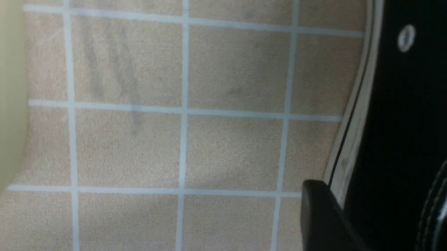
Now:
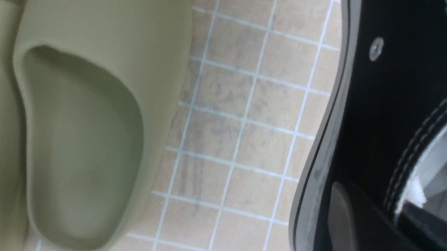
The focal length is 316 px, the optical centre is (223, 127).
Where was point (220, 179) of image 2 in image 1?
[170, 54]
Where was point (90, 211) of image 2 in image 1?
out of view
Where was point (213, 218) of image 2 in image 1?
[173, 133]
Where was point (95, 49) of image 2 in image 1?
out of view
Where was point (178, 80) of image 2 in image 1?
out of view
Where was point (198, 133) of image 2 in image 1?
out of view
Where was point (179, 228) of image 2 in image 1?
[112, 163]
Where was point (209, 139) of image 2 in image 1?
out of view
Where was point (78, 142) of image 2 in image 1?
out of view
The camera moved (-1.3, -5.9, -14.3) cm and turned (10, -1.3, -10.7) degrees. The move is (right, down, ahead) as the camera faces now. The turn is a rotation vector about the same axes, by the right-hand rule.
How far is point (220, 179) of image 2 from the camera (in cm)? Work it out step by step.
In image 1: (170, 54)
Lens distortion: small
With the camera's turn undone = (170, 54) rotated by (-10, 1.3, 10.7) degrees = (188, 103)
Parallax in y = 103 - 179 = -76 px
Pixels from centre = 103 - 127 = -24 px
Depth = (focal length × move down - pixels from centre × move ahead) / parallax = (316 × (-5.9) - (-24) × (-14.3)) / (-76) = (-1864.4 - 343.2) / (-76) = -2207.6 / (-76) = 29.0 cm
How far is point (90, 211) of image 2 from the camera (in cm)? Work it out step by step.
In image 1: out of view, so can't triangulate
Depth by eye ≈ 27.3 cm
